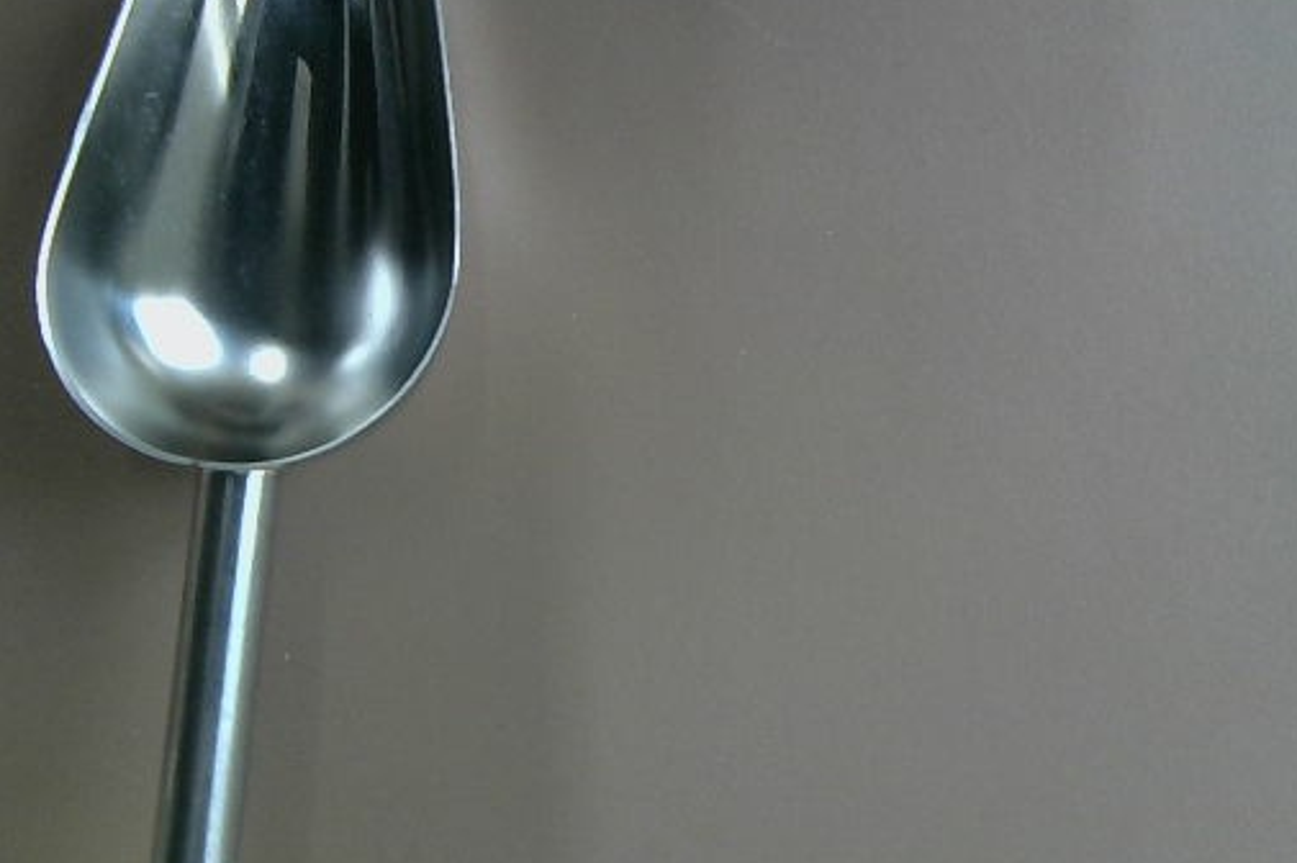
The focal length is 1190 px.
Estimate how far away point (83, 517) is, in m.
0.321
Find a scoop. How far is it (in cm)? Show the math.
Location: (250, 268)
Endpoints: (38, 321), (366, 426)
Span in the image = √((366 - 38)² + (426 - 321)²) = 344 px
Actual span ≈ 7.8 cm
Depth = focal length × actual span / span in the image = 1190 × 7.8 / 344 = 27.0 cm
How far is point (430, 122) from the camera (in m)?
0.300
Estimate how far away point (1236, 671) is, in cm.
32.6
